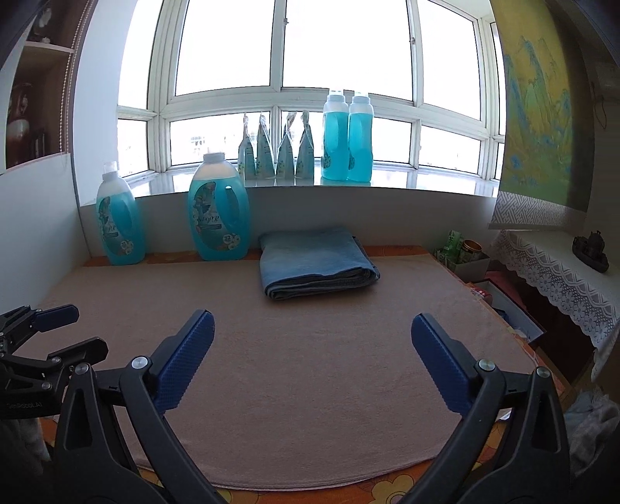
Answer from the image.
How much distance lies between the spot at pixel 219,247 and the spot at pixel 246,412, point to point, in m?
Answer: 0.444 m
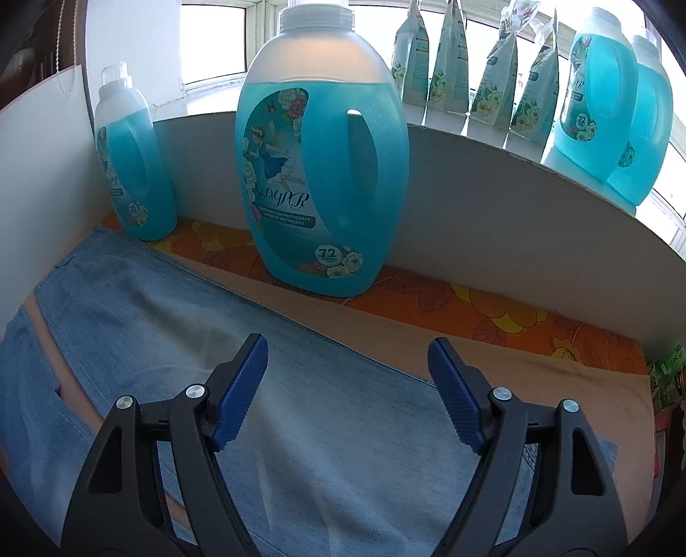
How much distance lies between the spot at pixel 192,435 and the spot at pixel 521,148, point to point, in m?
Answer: 0.419 m
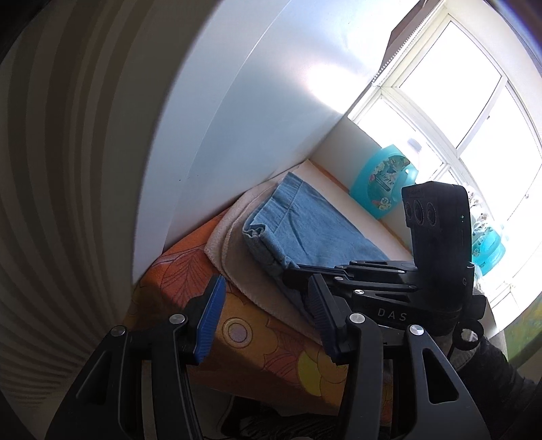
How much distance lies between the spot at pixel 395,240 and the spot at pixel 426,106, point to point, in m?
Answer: 1.008 m
